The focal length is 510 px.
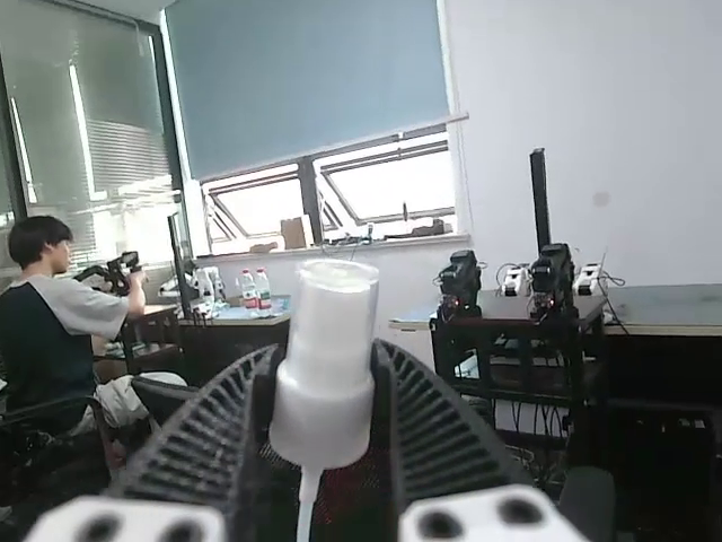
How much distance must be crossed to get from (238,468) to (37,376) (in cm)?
181.8

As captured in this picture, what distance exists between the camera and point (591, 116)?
163.9cm

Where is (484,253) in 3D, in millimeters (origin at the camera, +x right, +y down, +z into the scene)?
(482, -44, 1890)

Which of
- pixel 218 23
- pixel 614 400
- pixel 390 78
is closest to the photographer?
pixel 614 400

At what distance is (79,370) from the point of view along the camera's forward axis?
5.509 feet

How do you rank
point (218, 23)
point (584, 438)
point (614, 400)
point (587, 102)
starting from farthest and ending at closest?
point (218, 23) → point (587, 102) → point (614, 400) → point (584, 438)

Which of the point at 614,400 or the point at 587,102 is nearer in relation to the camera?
the point at 614,400

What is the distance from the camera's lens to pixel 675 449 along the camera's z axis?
1.249m

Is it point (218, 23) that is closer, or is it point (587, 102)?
point (587, 102)

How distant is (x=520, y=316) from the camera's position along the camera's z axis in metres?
1.105

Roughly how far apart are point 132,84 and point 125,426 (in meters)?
1.884

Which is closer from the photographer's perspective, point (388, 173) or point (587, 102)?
point (587, 102)

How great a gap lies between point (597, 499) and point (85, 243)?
2.513 m

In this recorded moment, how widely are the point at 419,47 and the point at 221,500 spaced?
2.102 metres

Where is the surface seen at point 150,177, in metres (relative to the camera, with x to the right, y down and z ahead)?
(-1.100, -0.472, 2.767)

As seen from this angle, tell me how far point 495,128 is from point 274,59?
44.95 inches

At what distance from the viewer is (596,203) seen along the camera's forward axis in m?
1.648

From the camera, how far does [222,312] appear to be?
83.31 inches

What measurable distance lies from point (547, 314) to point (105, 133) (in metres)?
2.442

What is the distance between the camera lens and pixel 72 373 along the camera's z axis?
5.443 feet

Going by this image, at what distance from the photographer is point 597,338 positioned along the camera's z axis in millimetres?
1185

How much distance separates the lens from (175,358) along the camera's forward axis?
6.431 ft

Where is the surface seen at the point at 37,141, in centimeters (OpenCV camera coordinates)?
(-150.2, -58.6, 243.1)
